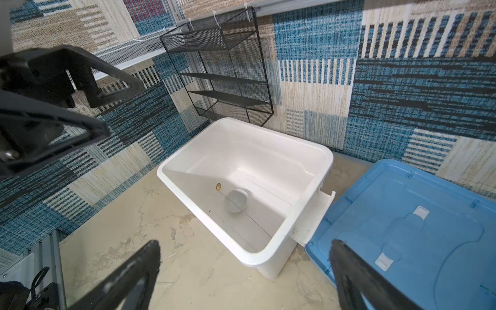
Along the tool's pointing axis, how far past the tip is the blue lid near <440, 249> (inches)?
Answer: 5.6in.
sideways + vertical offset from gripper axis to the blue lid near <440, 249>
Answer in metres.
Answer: Right 0.354m and down 0.199m.
